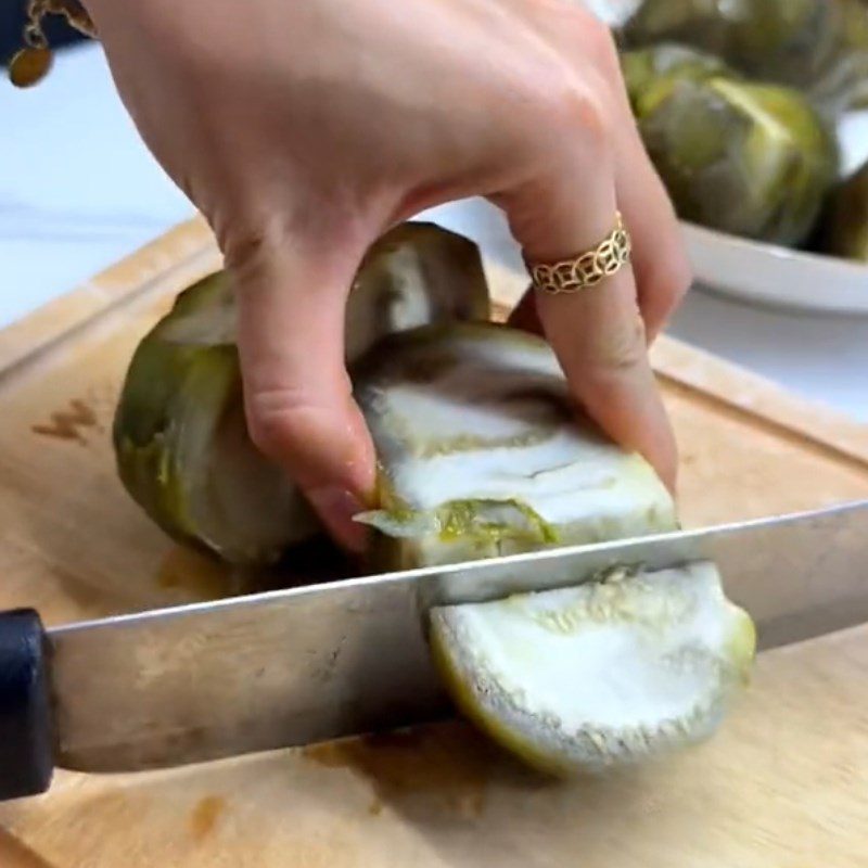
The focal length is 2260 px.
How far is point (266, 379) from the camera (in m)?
0.395
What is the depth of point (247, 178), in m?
0.389
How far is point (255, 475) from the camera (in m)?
0.430
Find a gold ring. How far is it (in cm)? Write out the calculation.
Pixel: (585, 264)
Opposite edges: (536, 288), (629, 243)
Size in the image = √((629 - 536)² + (288 - 243)²) = 103 px
True size ≈ 1.9 cm
Depth = focal length × true size / size in the image = 2260 × 1.9 / 103 = 41.7 cm
